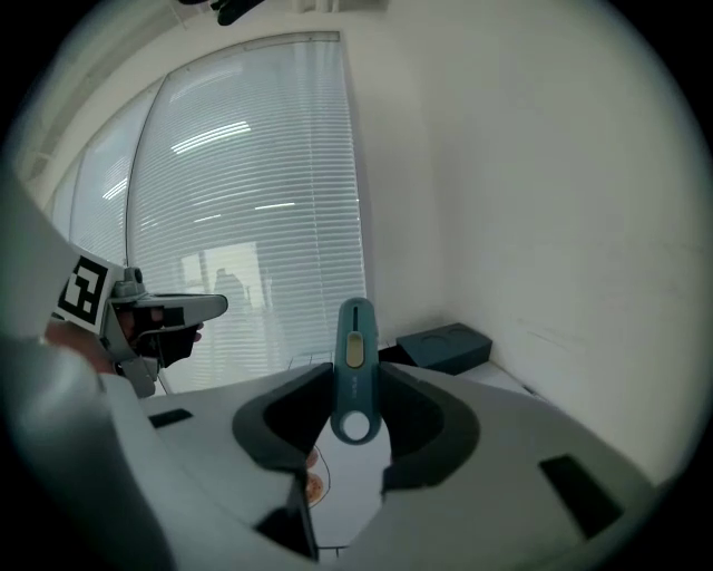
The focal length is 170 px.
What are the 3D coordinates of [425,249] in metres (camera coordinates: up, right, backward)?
(0.115, 0.231, -0.542)

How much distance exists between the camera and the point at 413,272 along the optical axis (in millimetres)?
548

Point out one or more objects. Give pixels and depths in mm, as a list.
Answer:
- knife (355, 367): 97 mm

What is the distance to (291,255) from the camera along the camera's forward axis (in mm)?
529

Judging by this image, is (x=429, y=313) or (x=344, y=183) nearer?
(x=344, y=183)

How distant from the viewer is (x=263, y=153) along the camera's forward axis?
45.4 centimetres

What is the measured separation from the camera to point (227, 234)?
48.3 centimetres

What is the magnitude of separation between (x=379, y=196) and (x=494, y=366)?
0.594 metres

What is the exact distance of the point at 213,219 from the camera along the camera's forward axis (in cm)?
46.2

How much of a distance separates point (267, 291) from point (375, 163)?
0.561m

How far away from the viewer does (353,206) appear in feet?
1.731

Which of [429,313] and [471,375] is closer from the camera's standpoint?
[471,375]

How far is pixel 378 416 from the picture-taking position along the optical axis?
8.5 cm

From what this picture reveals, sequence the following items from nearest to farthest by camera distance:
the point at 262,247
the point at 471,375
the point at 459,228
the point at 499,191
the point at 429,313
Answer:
the point at 499,191 → the point at 471,375 → the point at 459,228 → the point at 262,247 → the point at 429,313

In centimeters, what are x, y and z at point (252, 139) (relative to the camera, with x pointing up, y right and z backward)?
(51.4, -37.5, -43.5)

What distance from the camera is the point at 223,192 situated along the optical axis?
1.485ft

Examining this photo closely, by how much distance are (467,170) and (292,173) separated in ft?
1.770

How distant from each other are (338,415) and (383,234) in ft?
1.655
